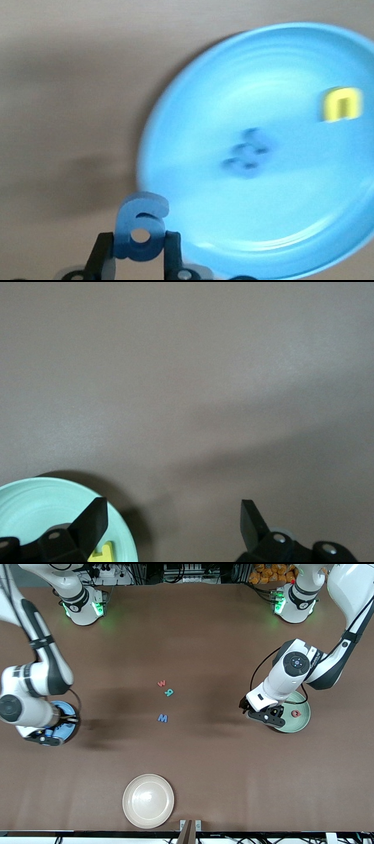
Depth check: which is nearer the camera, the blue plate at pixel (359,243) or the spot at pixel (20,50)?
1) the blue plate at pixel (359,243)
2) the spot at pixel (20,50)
2) the spot at pixel (20,50)
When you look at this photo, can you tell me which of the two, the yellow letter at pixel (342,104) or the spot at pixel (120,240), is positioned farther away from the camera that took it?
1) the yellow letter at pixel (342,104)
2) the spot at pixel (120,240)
1) the yellow letter at pixel (342,104)
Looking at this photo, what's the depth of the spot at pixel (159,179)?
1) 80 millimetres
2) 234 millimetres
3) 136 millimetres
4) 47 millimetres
2) 234 millimetres
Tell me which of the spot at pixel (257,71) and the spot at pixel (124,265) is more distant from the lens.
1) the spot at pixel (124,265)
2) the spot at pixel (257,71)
1) the spot at pixel (124,265)
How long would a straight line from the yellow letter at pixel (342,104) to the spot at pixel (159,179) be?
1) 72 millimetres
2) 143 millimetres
2) 143 millimetres
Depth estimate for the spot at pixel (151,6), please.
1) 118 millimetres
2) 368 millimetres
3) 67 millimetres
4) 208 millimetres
4) 208 millimetres
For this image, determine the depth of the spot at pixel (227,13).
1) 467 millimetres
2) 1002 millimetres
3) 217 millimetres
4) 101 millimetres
3) 217 millimetres
